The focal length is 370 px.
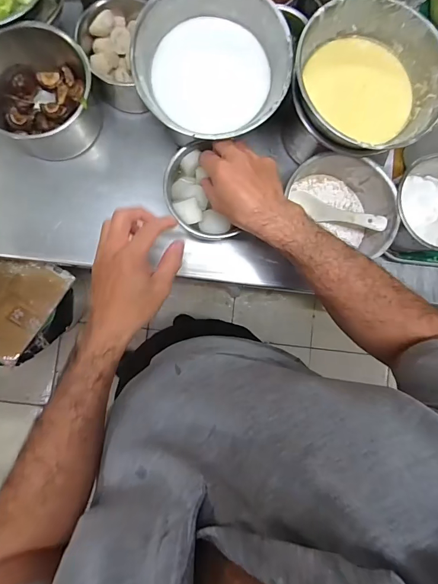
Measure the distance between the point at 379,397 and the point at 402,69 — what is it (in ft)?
1.271

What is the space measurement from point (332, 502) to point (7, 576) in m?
0.273

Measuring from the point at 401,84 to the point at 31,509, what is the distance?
569mm

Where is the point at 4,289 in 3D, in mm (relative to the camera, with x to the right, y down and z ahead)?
(-565, -13, 952)

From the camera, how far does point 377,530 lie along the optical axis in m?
0.171

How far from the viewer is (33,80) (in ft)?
1.550

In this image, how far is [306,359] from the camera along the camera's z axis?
4.768 ft

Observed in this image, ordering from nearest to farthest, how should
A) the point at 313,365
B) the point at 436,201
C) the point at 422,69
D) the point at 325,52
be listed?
the point at 422,69 < the point at 325,52 < the point at 436,201 < the point at 313,365

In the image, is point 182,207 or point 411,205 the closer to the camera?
point 182,207

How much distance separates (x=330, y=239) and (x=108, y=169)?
1.074 feet

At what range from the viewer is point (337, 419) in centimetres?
23.4

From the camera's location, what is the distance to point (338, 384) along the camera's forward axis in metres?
0.269

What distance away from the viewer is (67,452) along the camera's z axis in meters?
0.331

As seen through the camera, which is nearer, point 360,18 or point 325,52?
point 360,18

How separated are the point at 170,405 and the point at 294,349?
118.1 centimetres

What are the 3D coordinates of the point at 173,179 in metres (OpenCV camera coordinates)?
(-0.060, -0.148, 0.461)

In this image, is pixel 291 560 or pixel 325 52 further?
pixel 325 52

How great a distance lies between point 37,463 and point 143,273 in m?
0.184

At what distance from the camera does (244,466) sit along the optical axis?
23.5 centimetres

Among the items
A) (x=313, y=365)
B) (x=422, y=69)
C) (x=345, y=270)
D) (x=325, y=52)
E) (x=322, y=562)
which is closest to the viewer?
(x=322, y=562)

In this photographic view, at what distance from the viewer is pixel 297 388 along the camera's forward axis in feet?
0.894

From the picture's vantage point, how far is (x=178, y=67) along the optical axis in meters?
0.411

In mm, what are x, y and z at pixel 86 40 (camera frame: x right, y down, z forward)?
(-172, -326, 441)
